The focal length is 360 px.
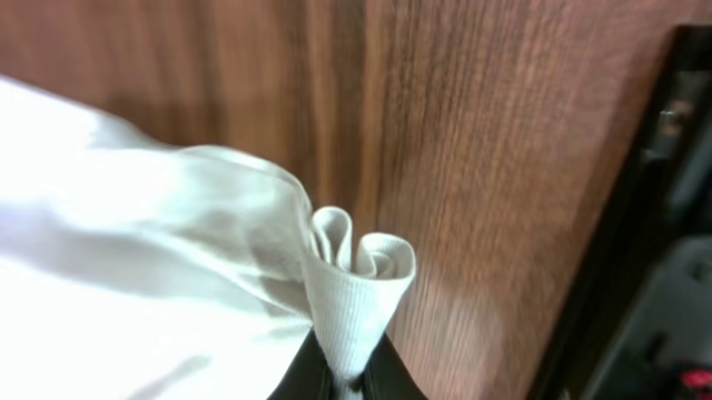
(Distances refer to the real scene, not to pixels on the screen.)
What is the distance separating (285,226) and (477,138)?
0.062 meters

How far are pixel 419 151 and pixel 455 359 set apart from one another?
10.1cm

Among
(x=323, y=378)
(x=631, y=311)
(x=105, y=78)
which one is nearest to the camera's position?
(x=323, y=378)

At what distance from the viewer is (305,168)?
0.103m

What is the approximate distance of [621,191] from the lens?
0.392 feet

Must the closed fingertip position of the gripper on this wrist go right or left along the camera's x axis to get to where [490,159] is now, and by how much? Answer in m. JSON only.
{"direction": "right", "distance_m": 0.042}

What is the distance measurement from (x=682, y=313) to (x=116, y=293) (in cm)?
17.8

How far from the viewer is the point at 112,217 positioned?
10.2 cm

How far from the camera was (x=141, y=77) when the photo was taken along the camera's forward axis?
8.6 cm

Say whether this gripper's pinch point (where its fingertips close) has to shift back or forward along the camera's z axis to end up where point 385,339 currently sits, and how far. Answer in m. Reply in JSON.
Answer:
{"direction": "back", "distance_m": 0.017}

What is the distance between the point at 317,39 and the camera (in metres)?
0.087

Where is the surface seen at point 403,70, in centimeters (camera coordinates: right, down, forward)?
(1.3, -3.3, 9.3)

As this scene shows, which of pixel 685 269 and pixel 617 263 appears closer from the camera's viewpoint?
pixel 685 269

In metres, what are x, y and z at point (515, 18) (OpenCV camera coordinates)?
(0.041, -0.046, 0.090)

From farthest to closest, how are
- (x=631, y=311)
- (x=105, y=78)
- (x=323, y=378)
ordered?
(x=631, y=311) > (x=105, y=78) > (x=323, y=378)

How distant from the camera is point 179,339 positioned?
0.126 m

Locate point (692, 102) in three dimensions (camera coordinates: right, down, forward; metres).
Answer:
(0.092, -0.026, 0.096)

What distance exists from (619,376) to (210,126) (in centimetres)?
15.5

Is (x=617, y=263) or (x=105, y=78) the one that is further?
(x=617, y=263)

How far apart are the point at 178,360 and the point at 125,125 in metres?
0.089

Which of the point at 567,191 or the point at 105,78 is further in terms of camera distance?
the point at 567,191

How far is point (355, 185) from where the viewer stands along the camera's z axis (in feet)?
0.355

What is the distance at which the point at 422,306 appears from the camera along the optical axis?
0.137 m

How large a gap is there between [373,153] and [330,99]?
2.0 centimetres

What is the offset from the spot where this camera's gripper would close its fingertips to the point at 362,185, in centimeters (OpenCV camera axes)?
(0.3, -3.9, 1.4)

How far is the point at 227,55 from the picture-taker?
0.086 metres

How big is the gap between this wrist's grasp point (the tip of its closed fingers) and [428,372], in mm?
84
